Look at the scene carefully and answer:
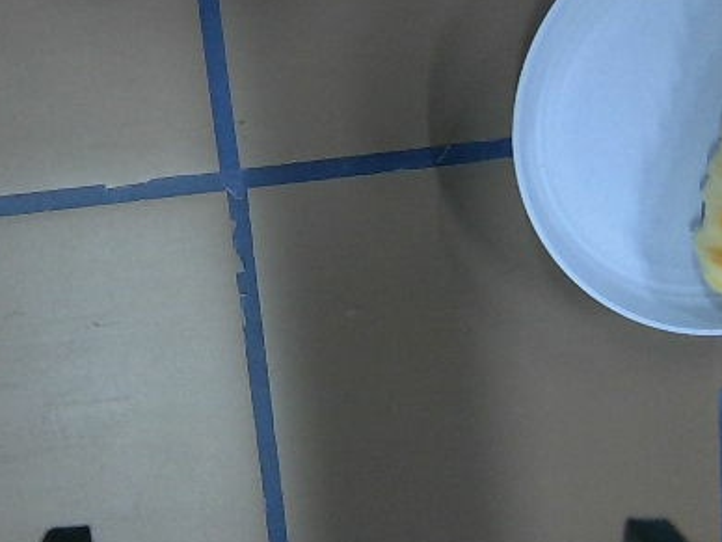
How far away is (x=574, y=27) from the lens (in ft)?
1.343

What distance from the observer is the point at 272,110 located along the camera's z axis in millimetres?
415

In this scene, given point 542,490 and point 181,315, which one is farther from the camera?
point 542,490

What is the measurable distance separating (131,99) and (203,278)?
0.095m

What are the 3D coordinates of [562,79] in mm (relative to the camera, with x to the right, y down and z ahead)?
(96, -92, 420)

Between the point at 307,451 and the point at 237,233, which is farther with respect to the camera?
the point at 307,451

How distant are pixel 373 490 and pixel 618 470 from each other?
0.130 metres

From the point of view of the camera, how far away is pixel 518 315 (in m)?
0.450

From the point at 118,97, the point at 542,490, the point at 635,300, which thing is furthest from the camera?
the point at 542,490

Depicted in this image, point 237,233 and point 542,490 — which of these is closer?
point 237,233

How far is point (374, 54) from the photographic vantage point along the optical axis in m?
0.414

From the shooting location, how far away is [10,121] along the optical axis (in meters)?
0.403

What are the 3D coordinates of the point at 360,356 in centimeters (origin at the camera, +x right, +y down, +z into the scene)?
(-0.1, 4.4, 44.6)

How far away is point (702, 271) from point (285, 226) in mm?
209

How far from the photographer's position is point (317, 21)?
40.8cm

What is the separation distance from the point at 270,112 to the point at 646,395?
0.797ft

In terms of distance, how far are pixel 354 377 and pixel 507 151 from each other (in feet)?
0.450

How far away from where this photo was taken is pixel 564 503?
1.555ft

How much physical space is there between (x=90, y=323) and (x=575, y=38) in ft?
0.901

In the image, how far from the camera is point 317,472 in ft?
1.499

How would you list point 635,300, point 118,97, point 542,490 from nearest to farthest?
1. point 118,97
2. point 635,300
3. point 542,490

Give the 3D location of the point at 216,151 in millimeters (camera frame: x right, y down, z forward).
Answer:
(-71, -58, 416)

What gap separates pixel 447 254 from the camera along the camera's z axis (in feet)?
1.440
